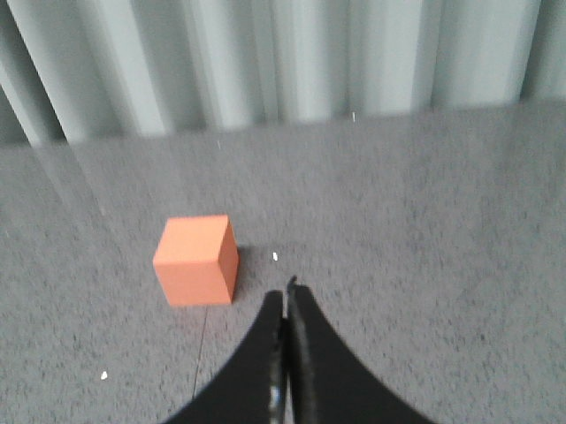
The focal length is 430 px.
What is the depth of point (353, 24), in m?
0.634
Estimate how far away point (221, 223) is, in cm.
41.8
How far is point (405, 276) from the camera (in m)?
0.421
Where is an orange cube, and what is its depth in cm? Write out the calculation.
Pixel: (195, 260)
Edges: (193, 217), (198, 303)
Apparent span = √((198 − 193)² + (303 − 217)²) = 86 px
Actual span ≈ 8.3 cm
Depth = focal length × actual span / apparent span = 430 × 8.3 / 86 = 41.5 cm
